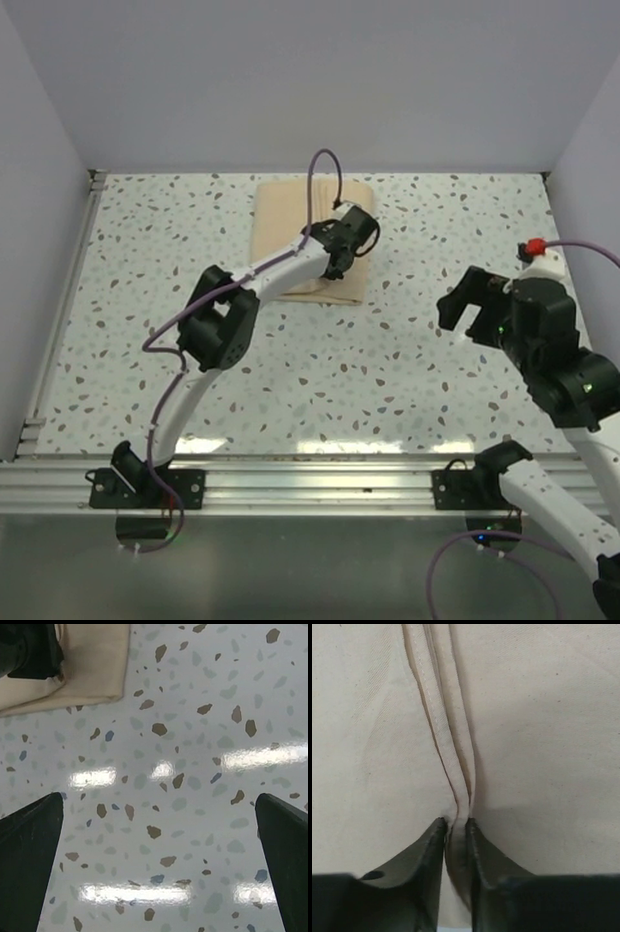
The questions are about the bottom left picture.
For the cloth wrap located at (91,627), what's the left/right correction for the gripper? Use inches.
3.8 inches to the left to line up with the cloth wrap located at (91,627).
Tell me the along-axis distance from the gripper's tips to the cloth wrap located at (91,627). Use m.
Estimated 0.359 metres.
